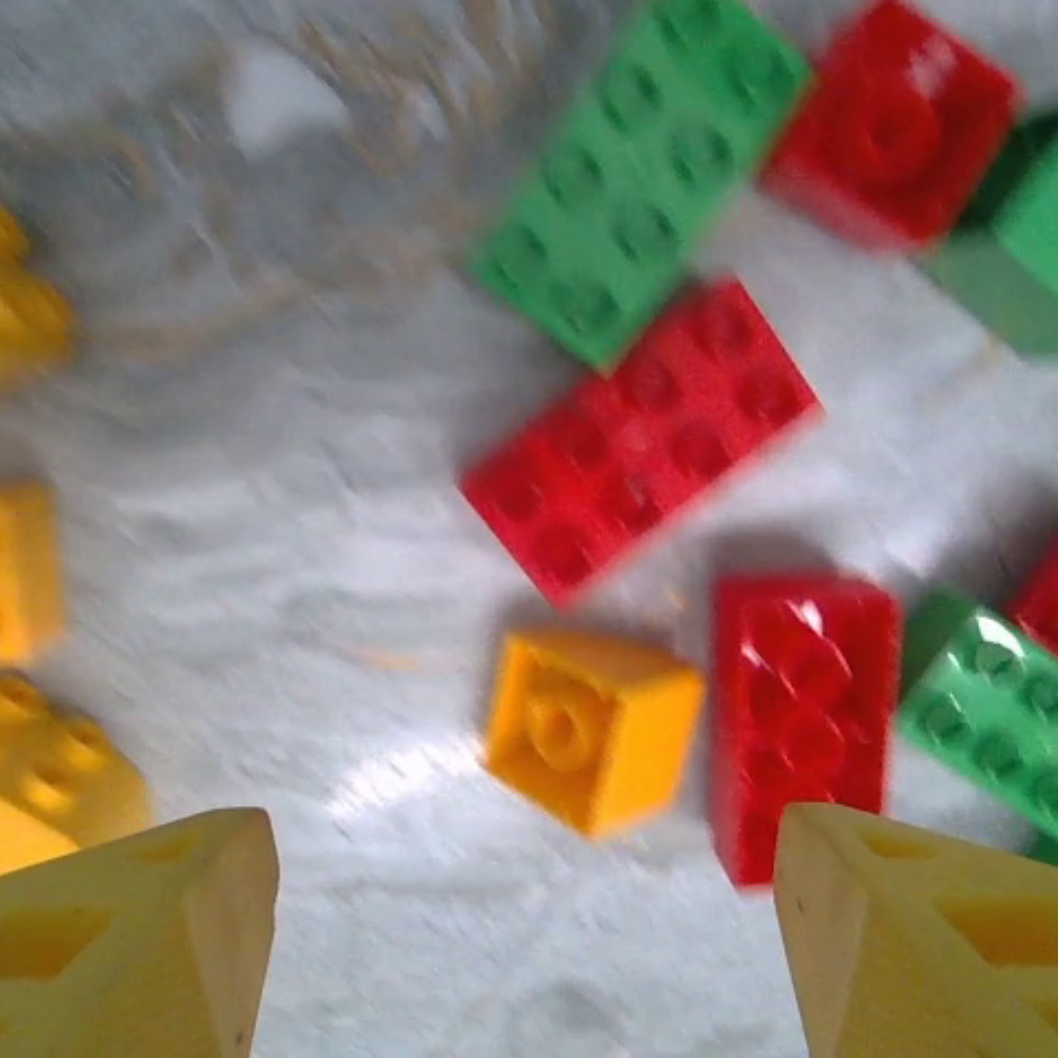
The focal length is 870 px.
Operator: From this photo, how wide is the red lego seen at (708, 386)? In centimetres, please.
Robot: 3.0 centimetres
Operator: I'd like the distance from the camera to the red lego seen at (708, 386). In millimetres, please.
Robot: 159 millimetres
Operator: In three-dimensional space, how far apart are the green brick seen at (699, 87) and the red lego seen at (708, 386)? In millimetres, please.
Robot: 51 millimetres
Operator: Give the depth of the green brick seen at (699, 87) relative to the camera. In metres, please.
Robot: 0.147 metres
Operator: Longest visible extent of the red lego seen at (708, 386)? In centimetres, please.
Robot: 6.3 centimetres
